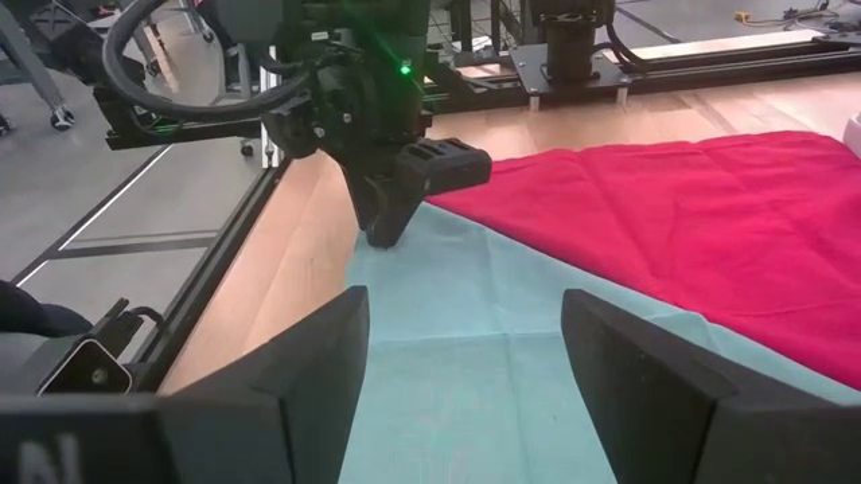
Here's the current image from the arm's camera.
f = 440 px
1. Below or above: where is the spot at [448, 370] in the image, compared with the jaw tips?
The spot at [448, 370] appears below the jaw tips in the image.
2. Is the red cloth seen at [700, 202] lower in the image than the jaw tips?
No.
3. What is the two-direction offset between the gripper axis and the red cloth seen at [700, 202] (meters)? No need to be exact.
Move the gripper 0.21 meters right and 0.04 meters down.
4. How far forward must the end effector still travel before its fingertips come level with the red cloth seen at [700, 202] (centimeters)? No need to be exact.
That'd be 24 centimeters.
